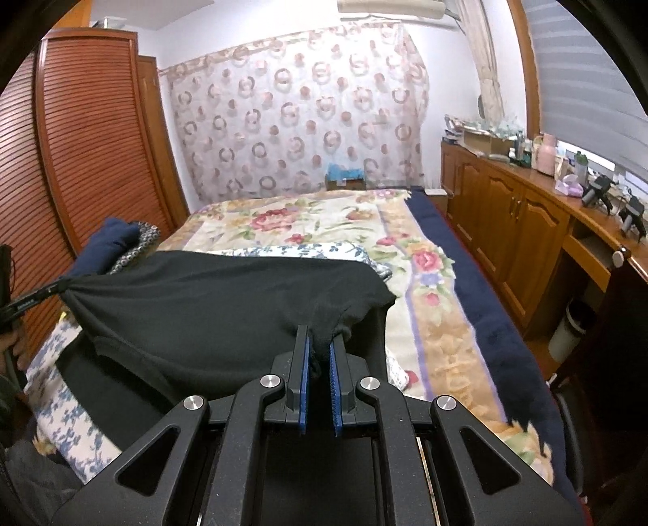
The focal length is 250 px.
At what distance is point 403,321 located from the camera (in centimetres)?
60.3

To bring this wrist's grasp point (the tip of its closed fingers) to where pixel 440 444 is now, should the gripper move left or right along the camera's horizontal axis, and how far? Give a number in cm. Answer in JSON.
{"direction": "right", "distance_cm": 3.2}

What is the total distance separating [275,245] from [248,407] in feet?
3.280

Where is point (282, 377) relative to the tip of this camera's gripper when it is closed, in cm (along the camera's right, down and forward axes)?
(-1.3, -0.1, -5.4)

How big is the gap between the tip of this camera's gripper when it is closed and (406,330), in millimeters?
512

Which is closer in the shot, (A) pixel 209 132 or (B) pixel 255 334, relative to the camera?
(B) pixel 255 334

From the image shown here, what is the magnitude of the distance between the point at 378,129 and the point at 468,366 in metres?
1.913

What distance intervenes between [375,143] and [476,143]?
866 millimetres

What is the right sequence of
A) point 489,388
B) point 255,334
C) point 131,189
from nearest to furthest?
point 255,334 < point 489,388 < point 131,189

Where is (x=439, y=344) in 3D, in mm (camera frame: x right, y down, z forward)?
(290, 182, 524)

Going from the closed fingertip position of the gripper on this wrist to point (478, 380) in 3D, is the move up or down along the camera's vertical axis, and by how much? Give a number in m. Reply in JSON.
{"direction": "down", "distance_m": 0.206}

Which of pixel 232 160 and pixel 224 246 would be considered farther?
pixel 232 160

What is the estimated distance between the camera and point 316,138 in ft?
6.262

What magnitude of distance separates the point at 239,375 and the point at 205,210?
1.598 m

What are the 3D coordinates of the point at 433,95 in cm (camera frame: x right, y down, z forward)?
(97.8, -145.4, 155.7)

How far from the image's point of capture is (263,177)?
2.118m

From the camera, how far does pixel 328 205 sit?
1.343 m

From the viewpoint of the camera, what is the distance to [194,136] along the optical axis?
188.0 centimetres

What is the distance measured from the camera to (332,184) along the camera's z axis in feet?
6.216

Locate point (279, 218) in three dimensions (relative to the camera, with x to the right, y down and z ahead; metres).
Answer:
(-0.201, -0.264, 1.294)

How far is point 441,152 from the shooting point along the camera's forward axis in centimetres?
184.5

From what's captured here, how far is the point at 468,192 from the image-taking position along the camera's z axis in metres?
1.505

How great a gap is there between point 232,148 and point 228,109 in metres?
0.368

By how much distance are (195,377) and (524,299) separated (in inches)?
54.98

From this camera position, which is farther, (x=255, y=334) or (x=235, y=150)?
(x=235, y=150)

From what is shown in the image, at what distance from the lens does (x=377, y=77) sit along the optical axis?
1.523m

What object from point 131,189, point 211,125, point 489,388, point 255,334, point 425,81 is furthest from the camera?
point 211,125
